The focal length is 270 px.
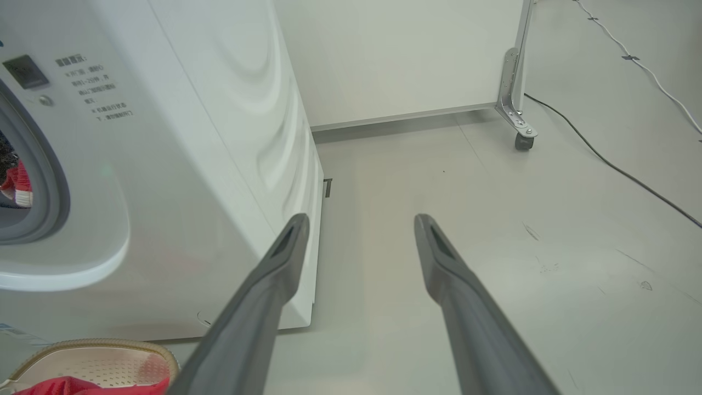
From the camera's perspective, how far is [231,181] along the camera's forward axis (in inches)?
11.22

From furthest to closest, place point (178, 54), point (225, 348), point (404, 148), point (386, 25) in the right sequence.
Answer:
point (404, 148)
point (386, 25)
point (178, 54)
point (225, 348)

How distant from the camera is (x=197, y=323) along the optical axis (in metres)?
0.463

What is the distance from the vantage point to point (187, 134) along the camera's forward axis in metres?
0.222

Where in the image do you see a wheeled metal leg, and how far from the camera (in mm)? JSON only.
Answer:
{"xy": [507, 88], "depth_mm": 821}

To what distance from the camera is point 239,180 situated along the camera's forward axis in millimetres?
299

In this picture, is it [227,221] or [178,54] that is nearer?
[178,54]

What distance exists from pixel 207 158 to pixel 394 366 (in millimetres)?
420

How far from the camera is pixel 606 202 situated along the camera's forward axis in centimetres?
61.5

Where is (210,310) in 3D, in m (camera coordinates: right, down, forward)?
(-0.225, 0.147, 0.429)

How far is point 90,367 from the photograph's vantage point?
42.8 cm

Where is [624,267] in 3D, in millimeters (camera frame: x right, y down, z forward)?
(529, 94, 500)

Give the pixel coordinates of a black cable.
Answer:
(603, 159)

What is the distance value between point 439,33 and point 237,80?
63.9 cm

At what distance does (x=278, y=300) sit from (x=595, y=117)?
1192 mm

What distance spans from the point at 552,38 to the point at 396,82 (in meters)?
1.337

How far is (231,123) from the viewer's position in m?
0.297

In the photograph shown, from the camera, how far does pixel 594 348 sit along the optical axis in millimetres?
418
